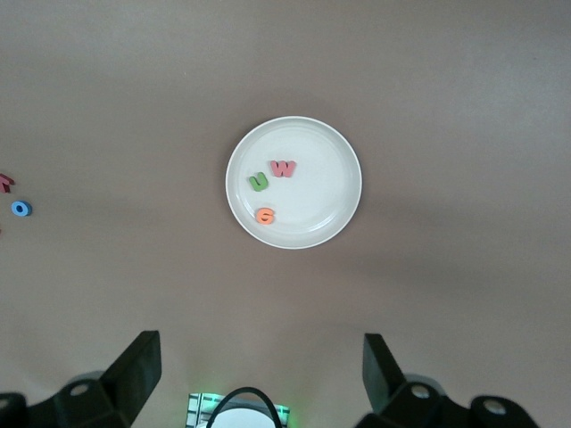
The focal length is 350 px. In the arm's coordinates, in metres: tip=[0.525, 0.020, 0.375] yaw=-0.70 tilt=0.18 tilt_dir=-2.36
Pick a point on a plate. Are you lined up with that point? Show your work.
Plate: at (294, 180)
Spot straight below the gripper: (281, 182)
Error right in the image ≈ 0.019 m
Error up in the image ≈ 0.003 m
Image right, in the arm's axes = (cos(yaw), sin(yaw)) = (cos(-0.70), sin(-0.70)) = (0.765, -0.644)
Image up, in the arm's axes = (-sin(yaw), cos(yaw)) = (0.644, 0.765)
Move = error right × image right + error up × image up = 0.019 × (0.765, -0.644) + 0.003 × (0.644, 0.765) = (0.016, -0.010) m
New position = tip + move = (0.525, 0.020) + (0.016, -0.010) = (0.541, 0.010) m
Distance to move = √(0.016² + (-0.010)²) = 0.019 m
Lined up (within 0.02 m)? 0.019 < 0.02, so yes
